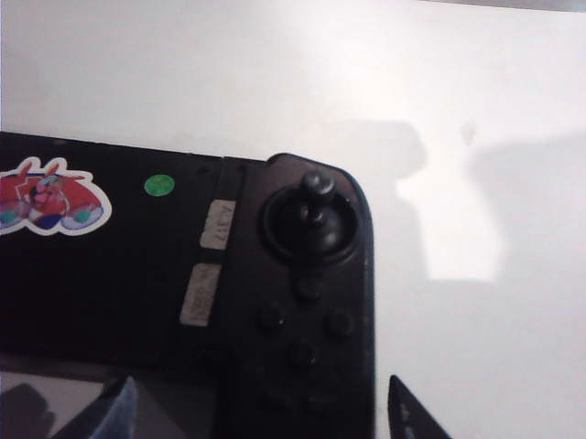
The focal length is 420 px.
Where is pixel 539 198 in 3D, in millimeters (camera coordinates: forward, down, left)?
(188, -9, -108)

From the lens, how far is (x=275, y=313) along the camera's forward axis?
0.112 m

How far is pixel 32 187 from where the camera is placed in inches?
5.61

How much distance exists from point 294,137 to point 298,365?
4.80 inches

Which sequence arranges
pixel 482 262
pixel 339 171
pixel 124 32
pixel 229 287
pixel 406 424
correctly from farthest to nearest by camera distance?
1. pixel 124 32
2. pixel 482 262
3. pixel 339 171
4. pixel 229 287
5. pixel 406 424

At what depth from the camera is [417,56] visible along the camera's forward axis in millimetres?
238

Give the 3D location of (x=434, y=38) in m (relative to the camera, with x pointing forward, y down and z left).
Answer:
(0.248, -0.106, -0.081)

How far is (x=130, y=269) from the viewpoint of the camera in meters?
0.128

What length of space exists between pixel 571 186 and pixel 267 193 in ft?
0.485

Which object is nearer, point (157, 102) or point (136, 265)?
point (136, 265)

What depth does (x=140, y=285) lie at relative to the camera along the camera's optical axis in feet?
0.411

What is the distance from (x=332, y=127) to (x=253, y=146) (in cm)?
4.1

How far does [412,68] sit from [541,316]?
0.145 metres

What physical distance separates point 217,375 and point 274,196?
0.055 m

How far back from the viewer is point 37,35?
0.754ft

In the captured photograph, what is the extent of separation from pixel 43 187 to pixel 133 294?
5.4cm

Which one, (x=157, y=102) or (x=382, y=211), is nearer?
(x=382, y=211)

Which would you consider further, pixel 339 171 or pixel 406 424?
pixel 339 171

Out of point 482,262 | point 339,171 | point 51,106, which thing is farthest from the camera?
point 51,106

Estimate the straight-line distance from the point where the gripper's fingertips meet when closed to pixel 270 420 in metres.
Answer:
0.011

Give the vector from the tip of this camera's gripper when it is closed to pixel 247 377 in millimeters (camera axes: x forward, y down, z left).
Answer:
(9, 3, 4)

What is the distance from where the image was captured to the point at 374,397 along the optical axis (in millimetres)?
104

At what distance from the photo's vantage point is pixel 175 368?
0.113 meters

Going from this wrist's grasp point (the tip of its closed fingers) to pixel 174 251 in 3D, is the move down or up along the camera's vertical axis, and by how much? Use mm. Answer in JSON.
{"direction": "up", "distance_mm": 26}

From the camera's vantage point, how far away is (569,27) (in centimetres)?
26.3

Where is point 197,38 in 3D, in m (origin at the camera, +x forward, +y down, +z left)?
(0.236, -0.101, 0.057)

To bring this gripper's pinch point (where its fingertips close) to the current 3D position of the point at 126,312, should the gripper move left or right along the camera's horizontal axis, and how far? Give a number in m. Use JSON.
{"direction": "left", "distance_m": 0.041}
